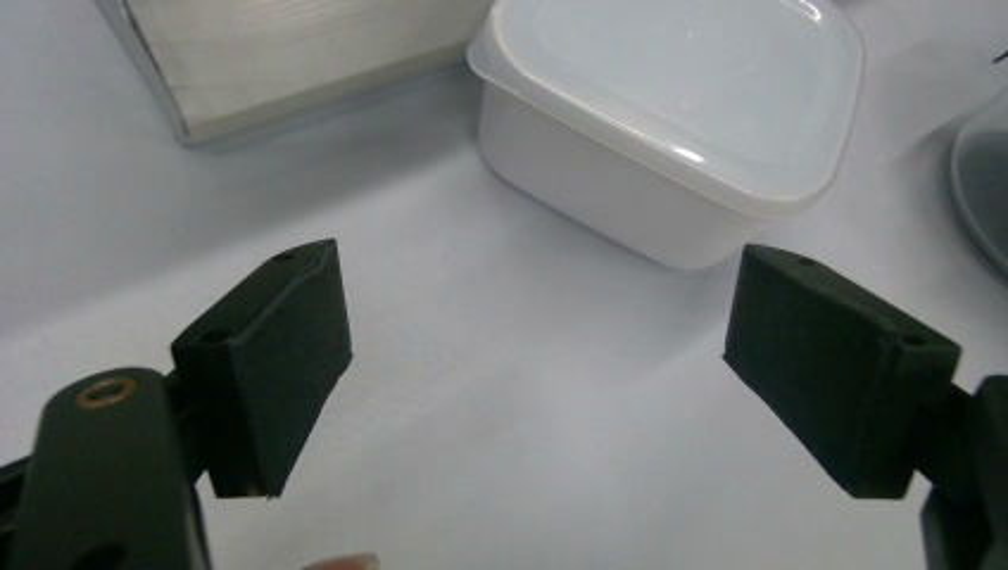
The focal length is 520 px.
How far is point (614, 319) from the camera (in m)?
0.199
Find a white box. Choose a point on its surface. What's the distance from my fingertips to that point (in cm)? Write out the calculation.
Where the fingertips would meet: at (526, 262), depth ≈ 10.8 cm
White box: at (676, 122), depth ≈ 16.0 cm
Forward = object depth - fingertip depth = 16.0 - 10.8 = 5.2 cm
Right of the fingertips ≈ 4.9 cm
Down from the fingertips ≈ -4.6 cm
Total distance = √(forward² + right² + down²) = √(5.2² + 4.9² + (-4.6)²) = 8.5 cm
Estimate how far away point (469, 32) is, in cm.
22.8
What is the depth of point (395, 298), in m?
0.188
